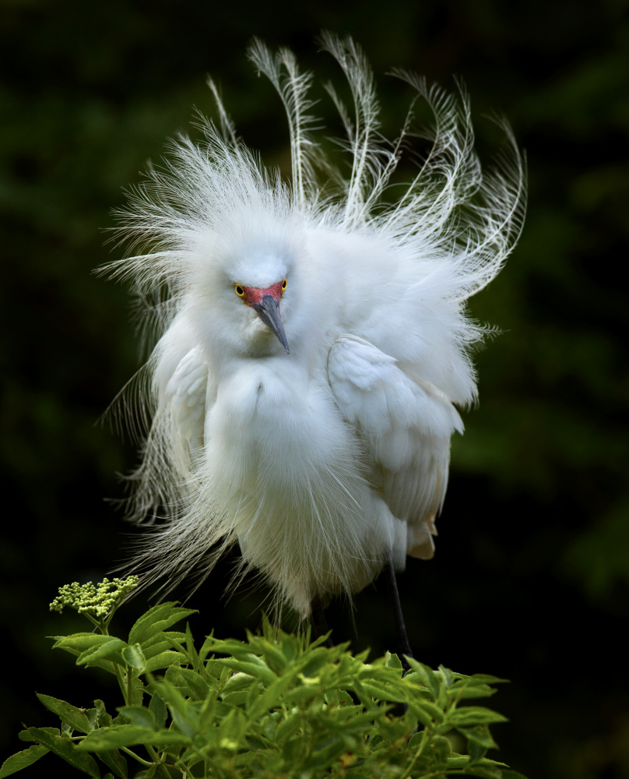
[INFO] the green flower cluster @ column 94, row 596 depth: 97.8 cm
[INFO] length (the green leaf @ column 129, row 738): 8.0 cm
